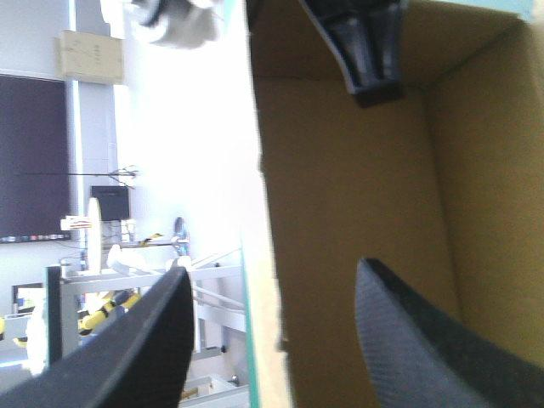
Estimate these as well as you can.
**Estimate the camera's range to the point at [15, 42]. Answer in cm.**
The point at [15, 42] sits about 451.4 cm away.

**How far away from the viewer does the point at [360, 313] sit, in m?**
About 0.112 m from the camera.

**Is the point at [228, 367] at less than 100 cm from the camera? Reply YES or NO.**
NO.

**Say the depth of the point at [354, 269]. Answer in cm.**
I'd estimate 25.9 cm.

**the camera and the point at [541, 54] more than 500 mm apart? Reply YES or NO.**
NO.

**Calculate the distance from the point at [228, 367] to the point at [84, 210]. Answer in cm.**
Around 268.7 cm.

